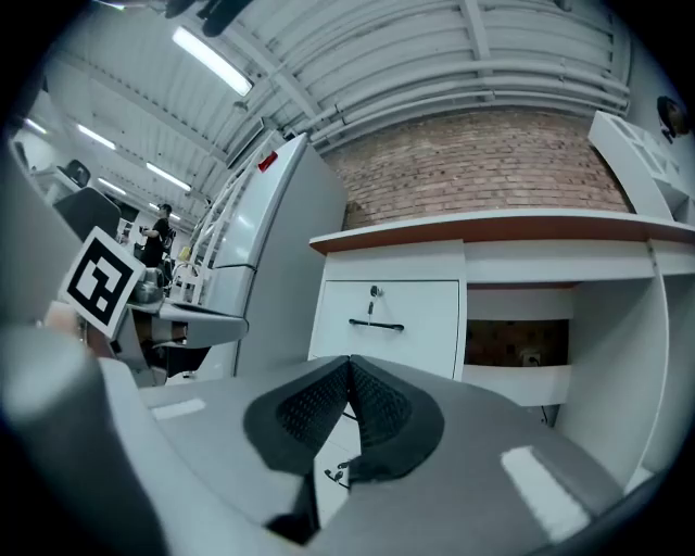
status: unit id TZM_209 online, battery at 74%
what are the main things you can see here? a gripper, a white desk with a drawer, a tall fridge-like cabinet, a black and white marker, ceiling lights and a person in the background.
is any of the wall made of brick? yes, there's a brick wall at the back.
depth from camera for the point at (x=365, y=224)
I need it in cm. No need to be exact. 111 centimeters
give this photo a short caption gripper facing a white desk
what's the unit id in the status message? TZM_209
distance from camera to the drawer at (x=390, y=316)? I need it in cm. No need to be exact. 30 centimeters
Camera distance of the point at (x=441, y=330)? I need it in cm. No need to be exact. 25 centimeters
